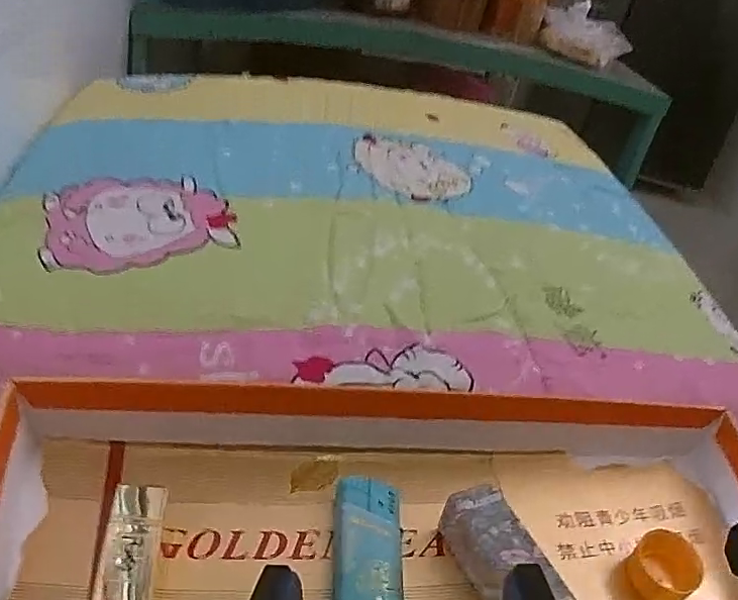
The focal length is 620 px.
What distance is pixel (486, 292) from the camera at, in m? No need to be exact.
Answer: Pixel (486, 292) sits about 0.34 meters away.
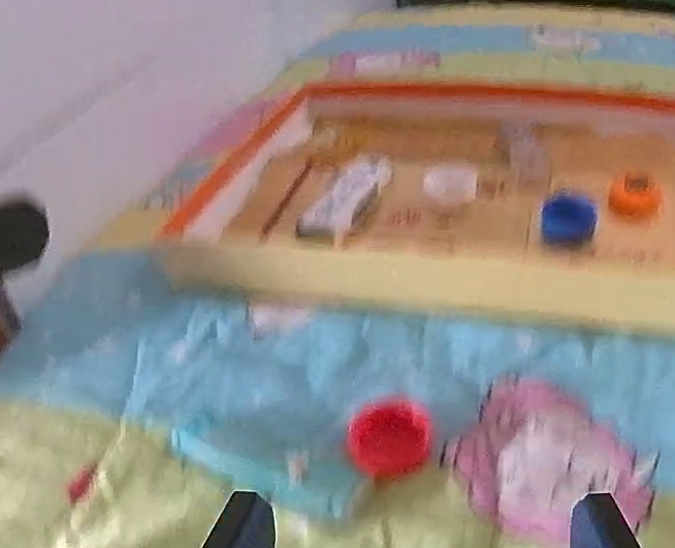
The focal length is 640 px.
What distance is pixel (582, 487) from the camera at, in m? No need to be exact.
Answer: Pixel (582, 487) sits about 0.20 meters away.
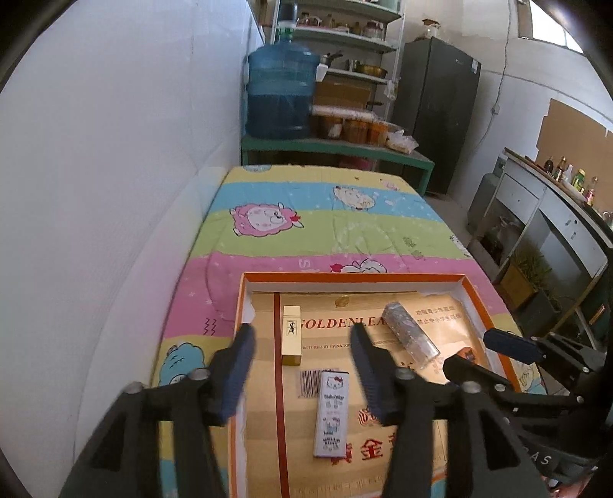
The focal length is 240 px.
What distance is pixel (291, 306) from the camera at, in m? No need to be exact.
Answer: Pixel (291, 306) sits about 0.24 meters away.
